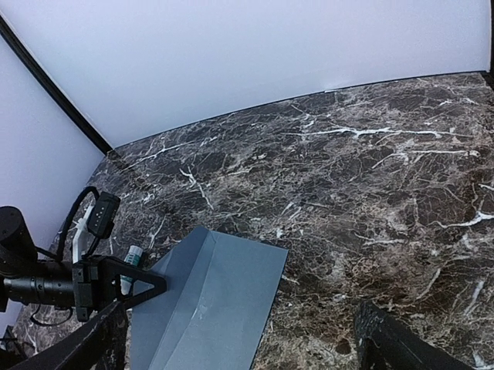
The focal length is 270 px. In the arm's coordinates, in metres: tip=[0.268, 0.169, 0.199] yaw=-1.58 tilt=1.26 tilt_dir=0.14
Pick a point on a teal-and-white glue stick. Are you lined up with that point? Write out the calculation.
Teal-and-white glue stick: pixel (134, 254)
Where the gripper would land, going straight down: (321, 359)
Gap right in the image: about -0.283 m
Gap up in the image: about 0.181 m
Image right, in the arm's axes = (cos(yaw), sin(yaw)) = (cos(-1.58), sin(-1.58)) = (-0.009, -1.000)
Image up, in the arm's axes = (-sin(yaw), cos(yaw)) = (1.000, -0.009)
Move = gap right * image right + gap up * image up = -0.283 * (-0.009, -1.000) + 0.181 * (1.000, -0.009) = (0.184, 0.281) m
New position = tip + move = (0.268, 0.169) + (0.184, 0.281) = (0.452, 0.450) m
Distance to move = sqrt(0.184^2 + 0.281^2) = 0.336 m
Lined up (within 0.02 m)? 0.336 >= 0.02, so no
